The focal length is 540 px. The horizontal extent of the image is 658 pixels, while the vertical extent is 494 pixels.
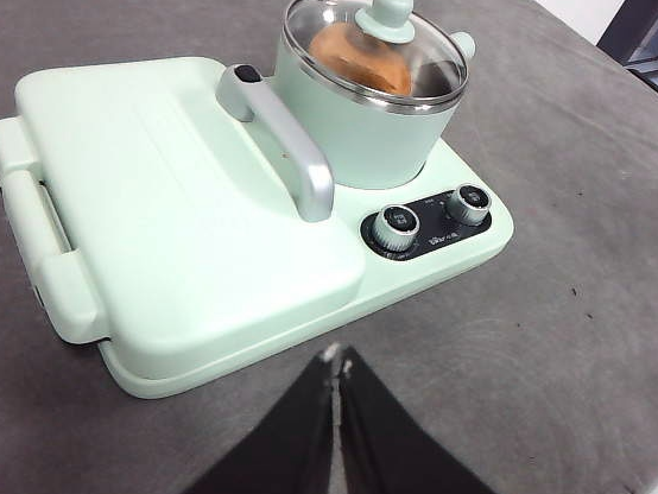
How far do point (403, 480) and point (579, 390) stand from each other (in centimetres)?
42.8

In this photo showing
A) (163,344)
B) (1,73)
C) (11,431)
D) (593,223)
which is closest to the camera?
(163,344)

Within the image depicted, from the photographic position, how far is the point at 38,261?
1.034 ft

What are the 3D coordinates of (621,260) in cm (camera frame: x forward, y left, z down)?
(56.8, -30.9, 1.4)

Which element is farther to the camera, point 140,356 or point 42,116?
point 42,116

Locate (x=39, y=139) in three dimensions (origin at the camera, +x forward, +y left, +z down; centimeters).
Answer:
(35.8, 19.0, -7.1)

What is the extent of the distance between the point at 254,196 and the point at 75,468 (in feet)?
0.64

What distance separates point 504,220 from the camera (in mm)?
472

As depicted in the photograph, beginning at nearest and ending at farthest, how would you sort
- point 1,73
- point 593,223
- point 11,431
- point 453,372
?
point 11,431
point 453,372
point 1,73
point 593,223

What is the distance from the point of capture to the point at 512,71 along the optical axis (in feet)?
2.58

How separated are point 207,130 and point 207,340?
17.3cm

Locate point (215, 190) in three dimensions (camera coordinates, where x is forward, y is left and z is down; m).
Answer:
(0.364, 0.076, -0.038)

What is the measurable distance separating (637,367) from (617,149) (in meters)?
0.36

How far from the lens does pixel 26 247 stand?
1.068ft

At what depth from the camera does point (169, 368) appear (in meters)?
0.30

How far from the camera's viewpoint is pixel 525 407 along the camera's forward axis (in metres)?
0.42

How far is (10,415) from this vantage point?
0.32 metres

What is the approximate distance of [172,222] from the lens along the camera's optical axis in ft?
1.11

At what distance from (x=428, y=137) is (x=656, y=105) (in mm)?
613

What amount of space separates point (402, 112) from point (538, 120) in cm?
39.9

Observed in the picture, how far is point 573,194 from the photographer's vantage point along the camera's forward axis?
625 mm

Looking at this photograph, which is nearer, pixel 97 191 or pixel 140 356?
pixel 140 356

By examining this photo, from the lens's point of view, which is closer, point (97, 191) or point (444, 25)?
point (97, 191)
